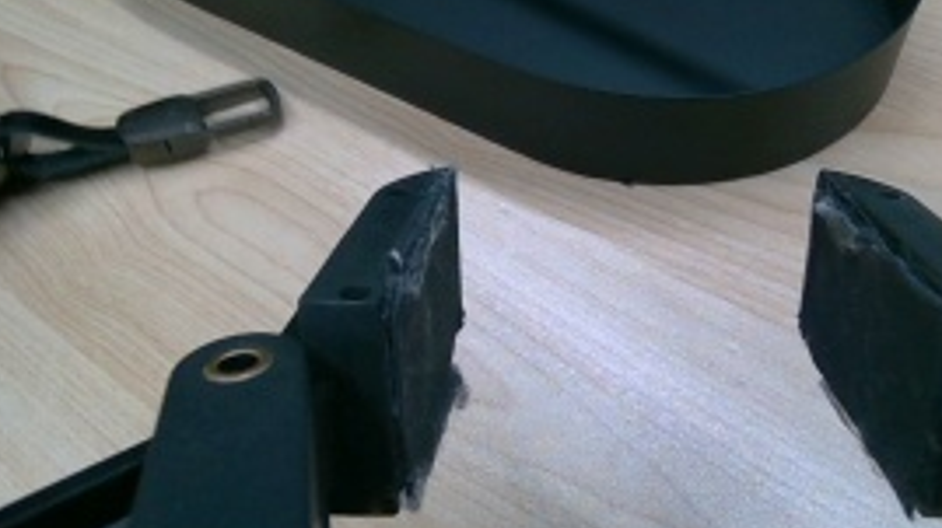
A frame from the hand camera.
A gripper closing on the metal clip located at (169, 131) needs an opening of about 1.5 centimetres.
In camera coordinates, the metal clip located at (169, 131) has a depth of 20.1 centimetres.
